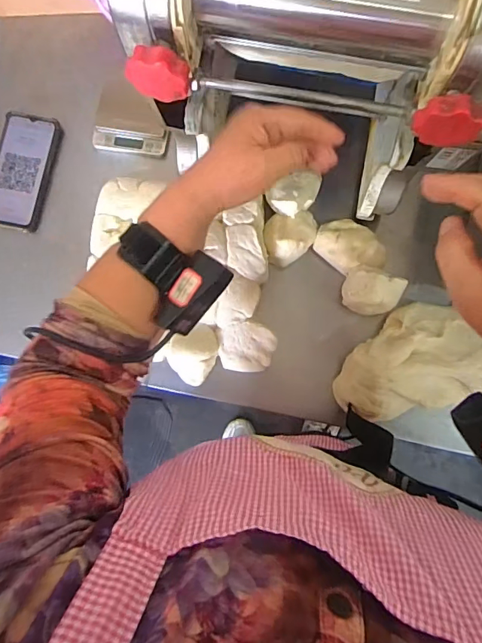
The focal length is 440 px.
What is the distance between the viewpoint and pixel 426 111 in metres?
0.30

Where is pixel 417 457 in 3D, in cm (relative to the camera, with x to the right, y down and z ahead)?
(28.3, 21.8, 71.5)

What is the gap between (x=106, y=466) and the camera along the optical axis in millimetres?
296

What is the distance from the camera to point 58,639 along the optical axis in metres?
0.19

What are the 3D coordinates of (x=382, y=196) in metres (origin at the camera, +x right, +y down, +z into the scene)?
(0.174, -0.153, 0.547)

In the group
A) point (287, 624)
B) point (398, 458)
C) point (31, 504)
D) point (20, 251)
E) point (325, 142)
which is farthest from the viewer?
point (398, 458)

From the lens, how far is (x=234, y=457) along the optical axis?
1.091ft

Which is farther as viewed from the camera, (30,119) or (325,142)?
(30,119)

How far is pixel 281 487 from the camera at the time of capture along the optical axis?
29.7 cm

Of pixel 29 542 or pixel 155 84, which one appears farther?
pixel 155 84

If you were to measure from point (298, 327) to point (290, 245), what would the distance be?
0.426 feet

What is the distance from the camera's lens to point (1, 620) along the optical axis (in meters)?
0.18

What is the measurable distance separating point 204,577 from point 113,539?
5.1cm

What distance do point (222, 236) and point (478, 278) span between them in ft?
1.15

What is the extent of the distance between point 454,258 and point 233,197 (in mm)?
174

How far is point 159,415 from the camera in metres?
1.35

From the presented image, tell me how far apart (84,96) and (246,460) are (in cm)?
58.2

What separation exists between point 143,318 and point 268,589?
0.718 feet

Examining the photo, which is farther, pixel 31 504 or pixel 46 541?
pixel 31 504

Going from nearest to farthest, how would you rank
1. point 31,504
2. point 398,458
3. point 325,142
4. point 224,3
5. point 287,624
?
point 287,624 < point 31,504 < point 224,3 < point 325,142 < point 398,458

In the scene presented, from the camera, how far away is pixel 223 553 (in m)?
0.24

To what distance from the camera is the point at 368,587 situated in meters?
0.23

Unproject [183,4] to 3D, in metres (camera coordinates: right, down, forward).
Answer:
(-0.038, -0.213, 0.299)
